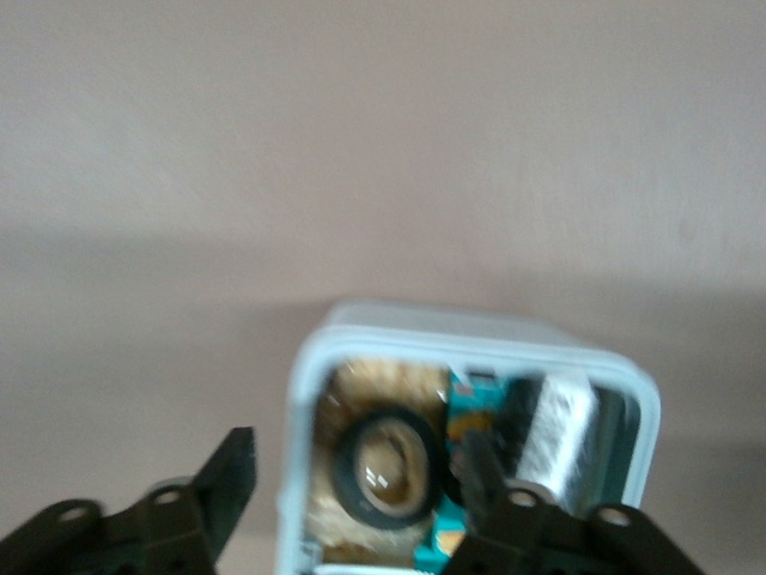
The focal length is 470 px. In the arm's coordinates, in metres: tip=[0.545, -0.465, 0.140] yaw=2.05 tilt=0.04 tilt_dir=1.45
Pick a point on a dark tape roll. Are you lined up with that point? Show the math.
Dark tape roll: at (387, 464)
Where the gripper would land: (359, 436)
Gap right in the image: about 0.011 m
Gap up in the image: about -0.013 m
Image right, in the arm's axes = (cos(yaw), sin(yaw)) = (cos(2.05), sin(2.05)) = (-0.461, 0.887)
Image up, in the arm's axes = (-sin(yaw), cos(yaw)) = (-0.887, -0.461)
Move = gap right * image right + gap up * image up = 0.011 * (-0.461, 0.887) + (-0.013) * (-0.887, -0.461) = (0.006, 0.016) m
New position = tip + move = (0.545, -0.465) + (0.006, 0.016) = (0.551, -0.449) m
Length of the move = sqrt(0.006^2 + 0.016^2) = 0.017 m
Lined up (within 0.02 m)? 0.017 < 0.02, so yes
